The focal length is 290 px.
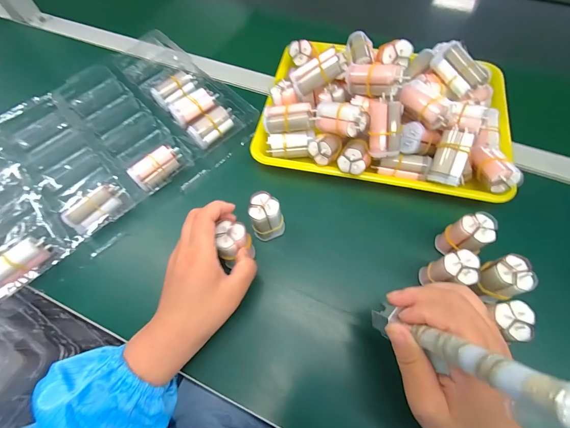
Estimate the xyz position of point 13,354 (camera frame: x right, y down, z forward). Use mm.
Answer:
(-303, 157, 326)

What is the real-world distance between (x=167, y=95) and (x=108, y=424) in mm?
419

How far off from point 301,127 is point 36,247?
359mm

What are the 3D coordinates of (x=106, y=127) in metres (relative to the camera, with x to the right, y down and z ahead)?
(-0.287, -0.139, 0.470)

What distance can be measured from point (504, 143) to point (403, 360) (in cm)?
32.2

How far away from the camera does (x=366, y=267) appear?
424 mm

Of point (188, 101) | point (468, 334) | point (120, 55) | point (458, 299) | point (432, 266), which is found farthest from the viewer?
point (120, 55)

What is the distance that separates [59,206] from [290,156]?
0.314 metres

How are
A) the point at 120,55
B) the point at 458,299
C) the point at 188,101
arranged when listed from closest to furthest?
1. the point at 458,299
2. the point at 188,101
3. the point at 120,55

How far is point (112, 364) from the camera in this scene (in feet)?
0.842

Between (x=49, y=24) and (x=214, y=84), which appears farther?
(x=49, y=24)

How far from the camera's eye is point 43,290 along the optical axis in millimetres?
353

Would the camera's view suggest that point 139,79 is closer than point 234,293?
No

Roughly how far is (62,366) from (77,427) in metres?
0.061

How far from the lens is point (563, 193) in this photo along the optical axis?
42.0cm

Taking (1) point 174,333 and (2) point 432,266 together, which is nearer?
(1) point 174,333

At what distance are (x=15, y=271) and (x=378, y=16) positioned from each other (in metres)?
2.261

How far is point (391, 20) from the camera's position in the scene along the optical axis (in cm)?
192.5

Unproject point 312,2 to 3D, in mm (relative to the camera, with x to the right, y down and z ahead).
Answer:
(159, -1218, 1685)

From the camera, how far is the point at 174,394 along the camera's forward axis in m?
0.288

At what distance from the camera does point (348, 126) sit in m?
0.337

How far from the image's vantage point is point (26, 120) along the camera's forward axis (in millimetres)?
482

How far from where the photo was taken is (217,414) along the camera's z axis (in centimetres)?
41.7
